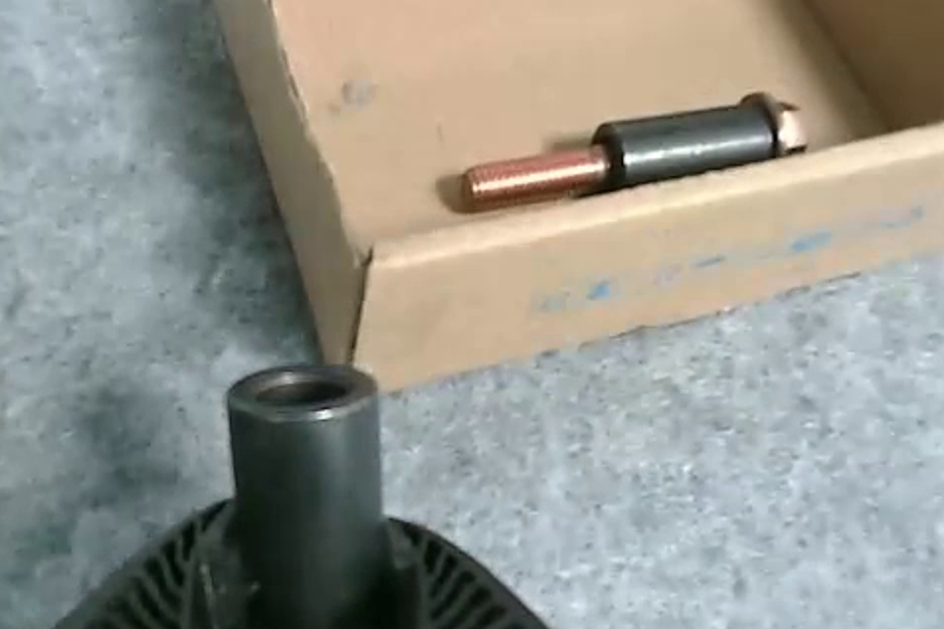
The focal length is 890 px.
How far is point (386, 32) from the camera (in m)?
0.214
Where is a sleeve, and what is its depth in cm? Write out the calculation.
Pixel: (307, 483)
Endpoints: (234, 524), (382, 514)
Apparent size = √((382 - 234)² + (524 - 514)²) = 148 px
Actual size ≈ 1.9 cm
Distance from the camera = focal length × actual size / apparent size = 890 × 1.9 / 148 = 11.4 cm
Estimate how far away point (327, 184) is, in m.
0.138
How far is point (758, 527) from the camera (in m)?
0.169
